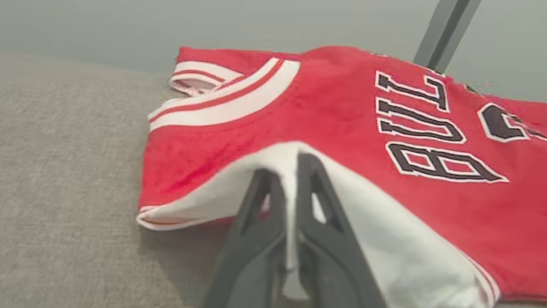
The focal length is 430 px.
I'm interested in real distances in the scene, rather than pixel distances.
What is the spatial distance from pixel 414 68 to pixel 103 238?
0.231 metres

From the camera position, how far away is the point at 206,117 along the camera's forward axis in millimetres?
234

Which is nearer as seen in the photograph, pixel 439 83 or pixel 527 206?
pixel 527 206

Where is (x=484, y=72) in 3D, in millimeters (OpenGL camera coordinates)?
(348, 133, -686)

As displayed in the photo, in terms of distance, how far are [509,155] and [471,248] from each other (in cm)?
8.9

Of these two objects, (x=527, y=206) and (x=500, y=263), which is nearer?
(x=500, y=263)

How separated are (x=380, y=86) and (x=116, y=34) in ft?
1.397

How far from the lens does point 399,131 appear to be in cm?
27.7

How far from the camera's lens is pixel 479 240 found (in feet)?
0.727

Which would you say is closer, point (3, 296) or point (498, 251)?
point (3, 296)

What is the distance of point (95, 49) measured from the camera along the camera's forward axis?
1.965 ft

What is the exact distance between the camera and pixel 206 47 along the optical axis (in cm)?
61.0

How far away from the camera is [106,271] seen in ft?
0.589

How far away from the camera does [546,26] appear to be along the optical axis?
2.082 feet

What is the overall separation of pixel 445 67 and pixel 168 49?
1.391 feet

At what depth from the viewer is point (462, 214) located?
23.5 cm

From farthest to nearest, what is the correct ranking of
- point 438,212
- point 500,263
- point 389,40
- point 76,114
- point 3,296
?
point 389,40
point 76,114
point 438,212
point 500,263
point 3,296

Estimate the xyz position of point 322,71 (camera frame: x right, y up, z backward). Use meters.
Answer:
(0.031, 0.053, -0.273)

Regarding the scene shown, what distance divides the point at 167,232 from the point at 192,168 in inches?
1.33

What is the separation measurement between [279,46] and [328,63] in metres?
0.346

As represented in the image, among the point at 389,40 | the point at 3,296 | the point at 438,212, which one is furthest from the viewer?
the point at 389,40

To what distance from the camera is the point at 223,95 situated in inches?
9.71

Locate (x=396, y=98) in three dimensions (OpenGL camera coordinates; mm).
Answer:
(84, 38, -289)
